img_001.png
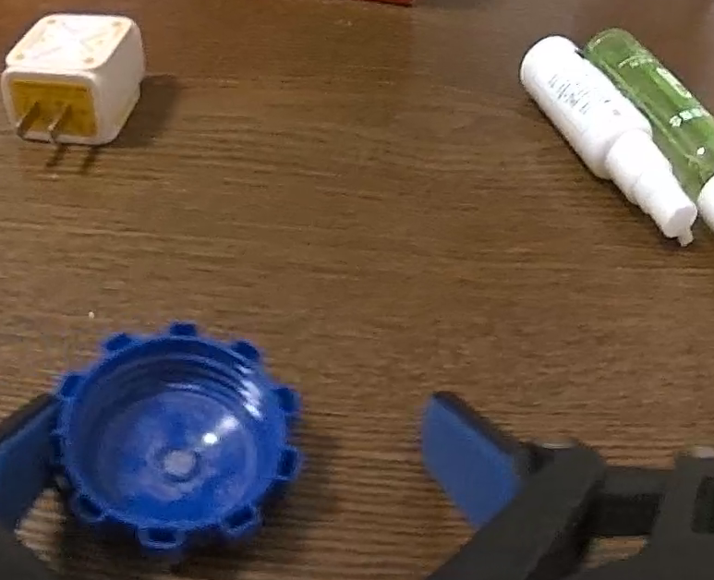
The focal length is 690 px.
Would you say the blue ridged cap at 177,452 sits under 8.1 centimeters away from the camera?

no

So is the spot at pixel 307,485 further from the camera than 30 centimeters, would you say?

no

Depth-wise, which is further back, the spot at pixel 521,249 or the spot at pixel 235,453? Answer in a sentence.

The spot at pixel 521,249 is the farther one.

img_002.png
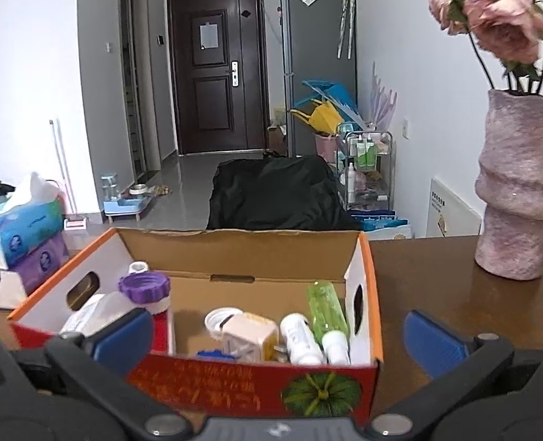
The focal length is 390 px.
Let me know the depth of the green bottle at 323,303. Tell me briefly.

Estimated at 39.0 centimeters.

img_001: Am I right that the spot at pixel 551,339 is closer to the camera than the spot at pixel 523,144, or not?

yes

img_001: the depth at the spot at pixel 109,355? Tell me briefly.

13.2 centimeters from the camera.

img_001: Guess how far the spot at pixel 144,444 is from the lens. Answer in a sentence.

It's roughly 13.3 centimeters from the lens.

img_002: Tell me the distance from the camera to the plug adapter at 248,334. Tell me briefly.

Maybe 33.1 centimeters.

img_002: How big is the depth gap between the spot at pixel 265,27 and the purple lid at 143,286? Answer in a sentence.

The gap is 392.6 centimeters.

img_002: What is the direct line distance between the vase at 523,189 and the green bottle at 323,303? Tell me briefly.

About 27.8 centimeters, straight-line.

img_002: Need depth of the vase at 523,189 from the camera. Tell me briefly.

39.3 centimeters or so.

